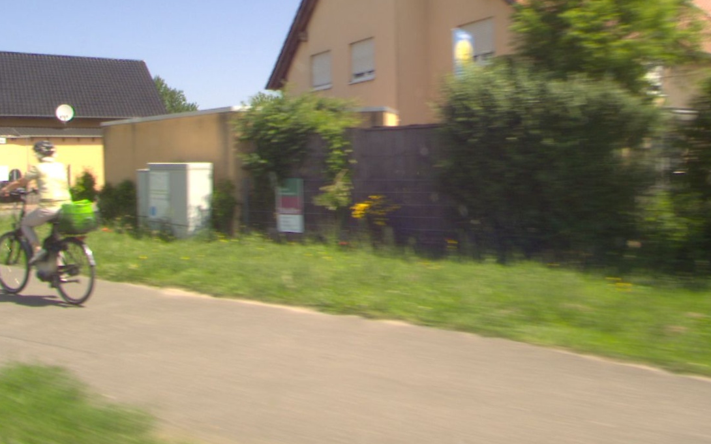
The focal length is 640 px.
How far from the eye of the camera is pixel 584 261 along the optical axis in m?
9.16

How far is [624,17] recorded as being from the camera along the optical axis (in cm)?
944

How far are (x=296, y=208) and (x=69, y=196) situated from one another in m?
5.48

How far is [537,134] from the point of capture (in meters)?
9.16

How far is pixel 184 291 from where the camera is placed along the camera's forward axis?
7.98 m

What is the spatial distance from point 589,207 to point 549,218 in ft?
2.11

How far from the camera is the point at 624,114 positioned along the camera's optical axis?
8.44 m

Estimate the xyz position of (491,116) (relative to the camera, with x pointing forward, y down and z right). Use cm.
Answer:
(947, -152, 204)

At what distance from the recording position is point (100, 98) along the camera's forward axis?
3844 cm

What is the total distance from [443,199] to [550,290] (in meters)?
3.30

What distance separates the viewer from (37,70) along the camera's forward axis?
3848cm

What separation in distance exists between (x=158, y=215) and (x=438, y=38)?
9.41m

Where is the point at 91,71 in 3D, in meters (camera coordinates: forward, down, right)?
(40.34, -9.18, -16.70)

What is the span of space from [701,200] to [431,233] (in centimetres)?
415

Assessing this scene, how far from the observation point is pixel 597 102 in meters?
8.66

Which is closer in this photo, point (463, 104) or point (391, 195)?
point (463, 104)

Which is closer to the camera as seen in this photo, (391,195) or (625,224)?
(625,224)

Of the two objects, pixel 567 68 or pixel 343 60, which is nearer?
pixel 567 68

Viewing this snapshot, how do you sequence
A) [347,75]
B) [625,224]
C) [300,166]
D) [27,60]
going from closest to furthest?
1. [625,224]
2. [300,166]
3. [347,75]
4. [27,60]

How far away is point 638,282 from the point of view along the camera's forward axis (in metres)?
8.31

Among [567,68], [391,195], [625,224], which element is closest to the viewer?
[625,224]

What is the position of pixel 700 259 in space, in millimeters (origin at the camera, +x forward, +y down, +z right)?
(8174, 453, 4429)

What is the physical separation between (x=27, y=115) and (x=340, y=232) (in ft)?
99.1
